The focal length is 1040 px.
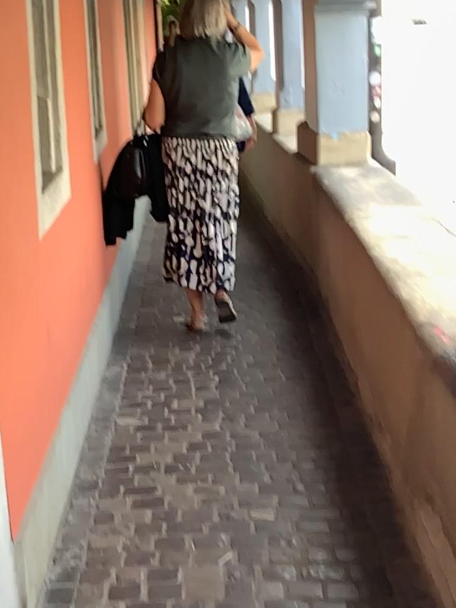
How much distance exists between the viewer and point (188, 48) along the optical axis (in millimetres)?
4880

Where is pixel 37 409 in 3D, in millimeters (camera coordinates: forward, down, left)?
(2784, 285, 512)

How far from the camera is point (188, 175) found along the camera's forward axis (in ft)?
16.4

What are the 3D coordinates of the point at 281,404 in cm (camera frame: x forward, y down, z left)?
(426, 41, -22)

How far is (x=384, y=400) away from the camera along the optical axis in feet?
11.6

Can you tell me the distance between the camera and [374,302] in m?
3.60

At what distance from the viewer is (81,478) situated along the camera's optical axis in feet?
11.7

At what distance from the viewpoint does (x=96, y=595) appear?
2796mm

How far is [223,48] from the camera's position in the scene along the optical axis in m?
4.92

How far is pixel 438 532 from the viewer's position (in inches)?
104

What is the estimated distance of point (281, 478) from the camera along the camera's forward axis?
3.54 m
